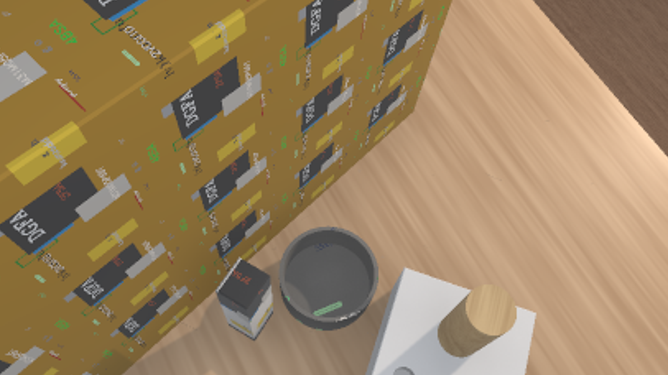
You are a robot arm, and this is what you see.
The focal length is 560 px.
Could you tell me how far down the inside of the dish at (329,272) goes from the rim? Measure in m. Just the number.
0.018
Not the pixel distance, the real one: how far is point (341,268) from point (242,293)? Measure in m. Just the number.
0.082
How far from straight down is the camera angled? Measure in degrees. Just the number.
28
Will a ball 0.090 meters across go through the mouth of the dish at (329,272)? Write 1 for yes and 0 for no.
0
